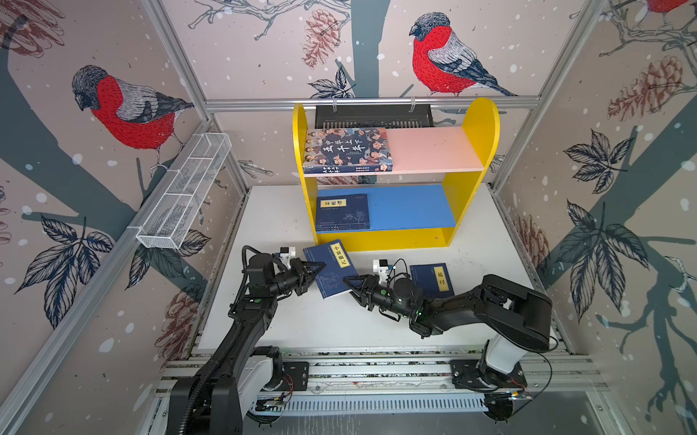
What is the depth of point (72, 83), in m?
0.539
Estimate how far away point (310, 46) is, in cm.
83.1
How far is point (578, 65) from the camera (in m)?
0.815
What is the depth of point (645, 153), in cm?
59.7
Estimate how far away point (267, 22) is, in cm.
78.0
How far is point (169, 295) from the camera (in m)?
0.806
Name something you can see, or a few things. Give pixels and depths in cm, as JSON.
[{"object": "colourful illustrated thick book", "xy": [328, 150], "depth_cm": 72.3}, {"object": "blue book under colourful book", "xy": [338, 212], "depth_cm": 92.8}, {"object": "aluminium base rail", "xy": [343, 384], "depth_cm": 73.5}, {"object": "white wire mesh basket", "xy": [165, 226], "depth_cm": 70.6}, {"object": "yellow pink blue bookshelf", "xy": [433, 178], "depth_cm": 125.2}, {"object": "black vent panel", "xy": [345, 116], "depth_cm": 95.5}]
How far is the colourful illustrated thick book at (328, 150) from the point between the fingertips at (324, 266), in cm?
34.5
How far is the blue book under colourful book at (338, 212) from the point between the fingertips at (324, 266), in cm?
20.7
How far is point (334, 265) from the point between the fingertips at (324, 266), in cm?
3.2
